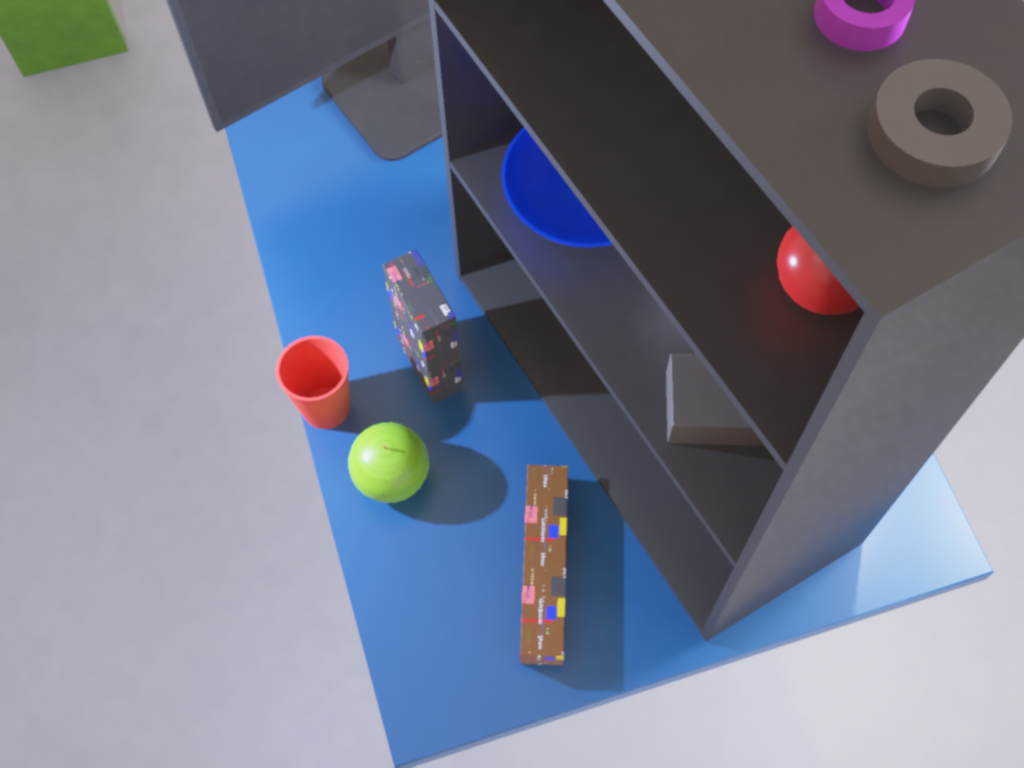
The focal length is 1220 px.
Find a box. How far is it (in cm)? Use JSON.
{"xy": [544, 566], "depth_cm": 123.1}
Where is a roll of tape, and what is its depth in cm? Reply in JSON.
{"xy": [950, 98], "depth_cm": 66.6}
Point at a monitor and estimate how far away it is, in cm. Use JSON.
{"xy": [310, 44], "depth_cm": 136.1}
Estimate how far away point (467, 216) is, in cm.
131.2
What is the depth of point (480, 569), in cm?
126.8
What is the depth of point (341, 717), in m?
2.11
